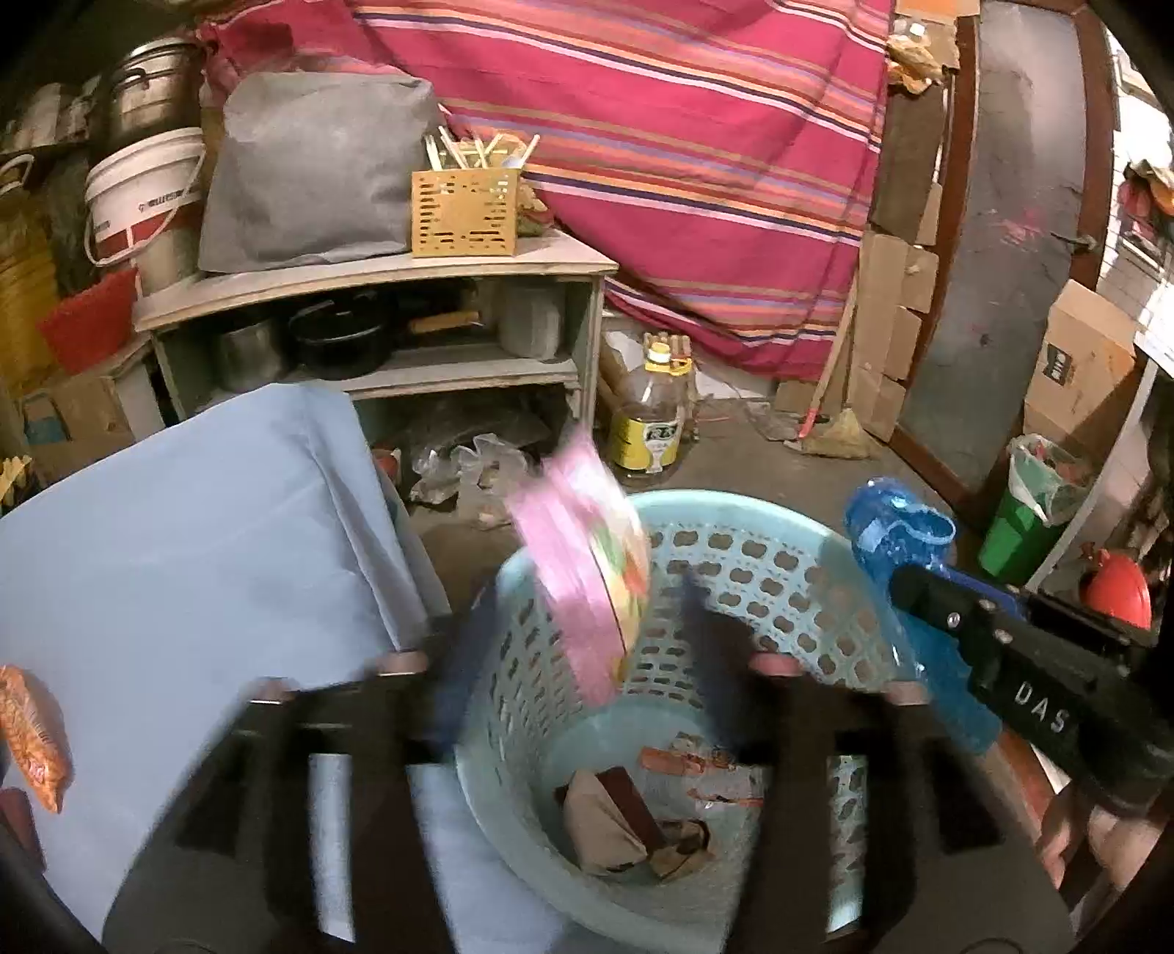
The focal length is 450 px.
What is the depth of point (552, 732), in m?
0.312
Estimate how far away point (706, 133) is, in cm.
82.4
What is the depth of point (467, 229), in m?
0.562
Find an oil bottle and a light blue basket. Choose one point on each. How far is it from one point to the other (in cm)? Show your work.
Oil bottle: at (654, 398), depth ~ 100.2 cm
Light blue basket: at (772, 568), depth ~ 27.8 cm
Difference across the image ~ 22.1 cm
Depth difference = 100.2 - 27.8 = 72.4 cm
Total distance = sqrt(difference across the image**2 + depth difference**2) = sqrt(22.1**2 + 72.4**2) = 75.7 cm
